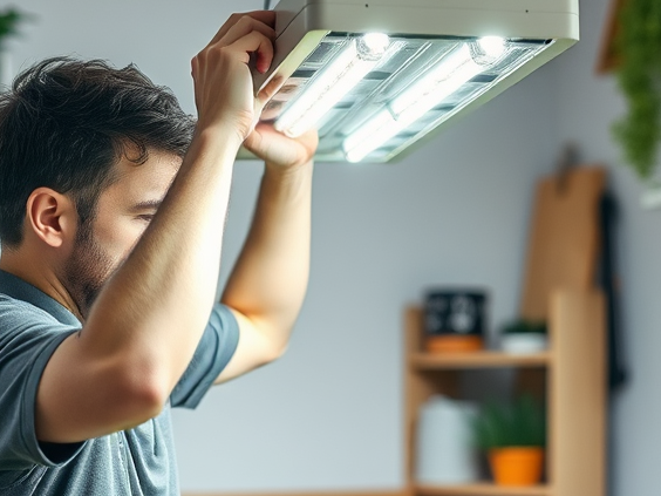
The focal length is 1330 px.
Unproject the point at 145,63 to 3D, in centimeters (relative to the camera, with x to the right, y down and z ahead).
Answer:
(-57, -57, 411)

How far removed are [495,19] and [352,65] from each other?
15 cm

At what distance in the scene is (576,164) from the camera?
438 centimetres

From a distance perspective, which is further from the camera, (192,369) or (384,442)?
(384,442)

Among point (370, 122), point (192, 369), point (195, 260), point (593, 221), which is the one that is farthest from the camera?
point (593, 221)

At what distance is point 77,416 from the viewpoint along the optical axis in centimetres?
115

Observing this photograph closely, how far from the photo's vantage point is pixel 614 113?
416 cm

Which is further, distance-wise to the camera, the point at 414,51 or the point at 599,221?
the point at 599,221

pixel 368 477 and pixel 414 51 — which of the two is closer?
pixel 414 51

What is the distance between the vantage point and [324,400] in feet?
13.8

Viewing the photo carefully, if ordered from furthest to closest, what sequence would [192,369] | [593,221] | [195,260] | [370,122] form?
[593,221]
[192,369]
[370,122]
[195,260]

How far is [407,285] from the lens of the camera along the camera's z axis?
4.35 meters

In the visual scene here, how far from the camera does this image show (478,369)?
445cm

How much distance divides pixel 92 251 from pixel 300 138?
1.02 ft

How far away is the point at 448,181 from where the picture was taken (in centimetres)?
443

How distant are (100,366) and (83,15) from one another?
3.08m

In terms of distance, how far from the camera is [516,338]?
13.3ft

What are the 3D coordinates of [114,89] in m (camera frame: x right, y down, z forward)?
(-0.24, -0.17, 1.47)

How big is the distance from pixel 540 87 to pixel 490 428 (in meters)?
1.23

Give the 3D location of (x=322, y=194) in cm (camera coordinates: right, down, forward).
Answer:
(-2, -17, 425)

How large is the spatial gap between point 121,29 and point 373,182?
0.93 m

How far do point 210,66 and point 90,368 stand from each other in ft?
1.07

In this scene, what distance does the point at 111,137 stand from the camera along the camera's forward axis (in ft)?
4.75
